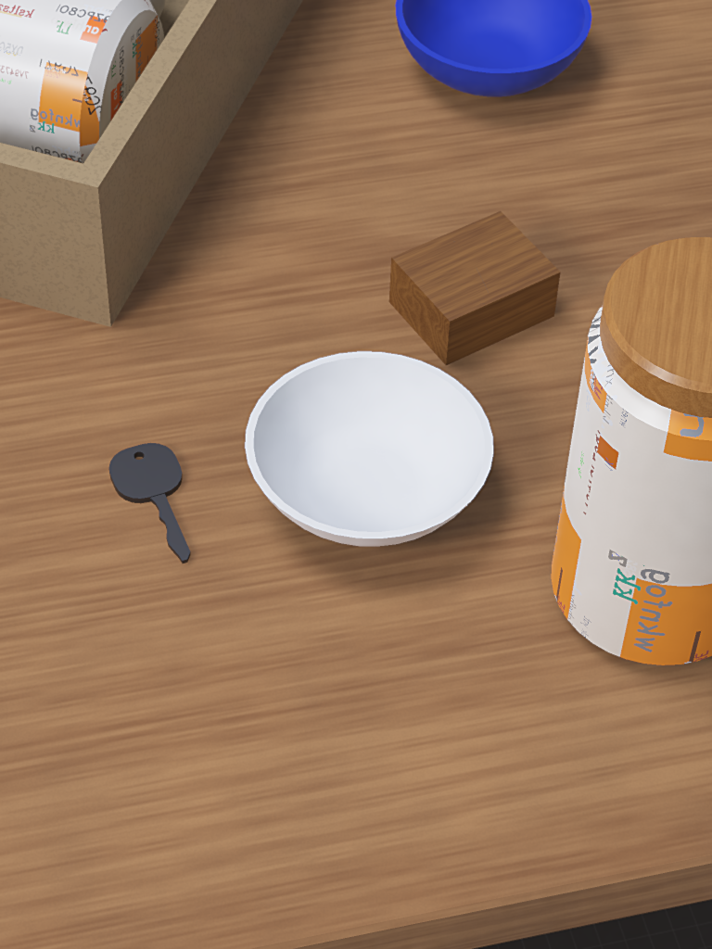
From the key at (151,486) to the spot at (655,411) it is 221 millimetres.
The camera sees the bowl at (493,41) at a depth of 954 millimetres.
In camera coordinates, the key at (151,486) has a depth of 778 millimetres.
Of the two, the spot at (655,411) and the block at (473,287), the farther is the block at (473,287).
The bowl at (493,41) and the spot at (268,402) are 268 millimetres apart.
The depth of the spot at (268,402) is 774 millimetres.
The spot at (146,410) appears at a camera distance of 807 millimetres.
